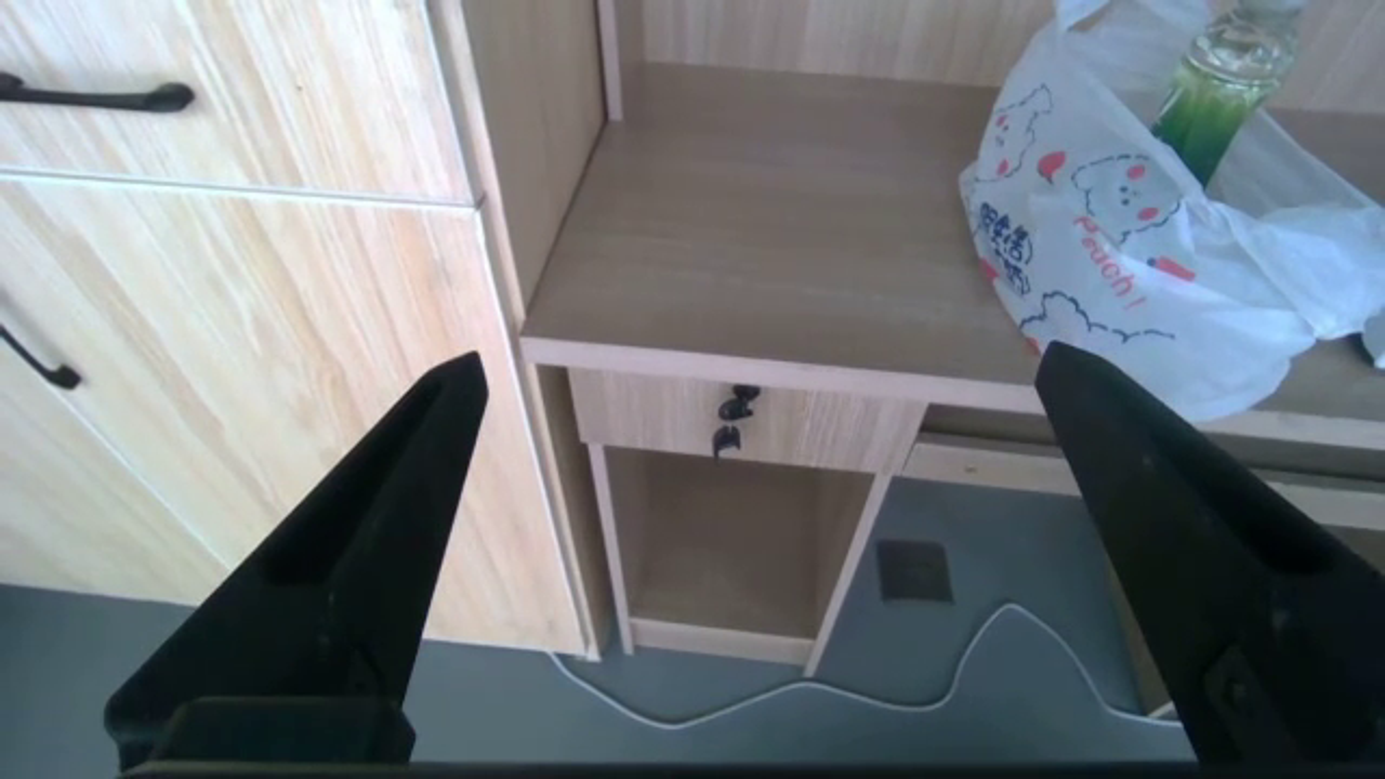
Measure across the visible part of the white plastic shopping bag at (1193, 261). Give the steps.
Actual size ≈ 30.7 cm
Opposite edges: (1022, 61), (1286, 370)
Apparent size = √((1286 - 1022)² + (370 - 61)²) = 406 px
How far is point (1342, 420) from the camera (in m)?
0.500
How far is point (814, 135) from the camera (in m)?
0.699
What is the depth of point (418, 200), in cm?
47.0
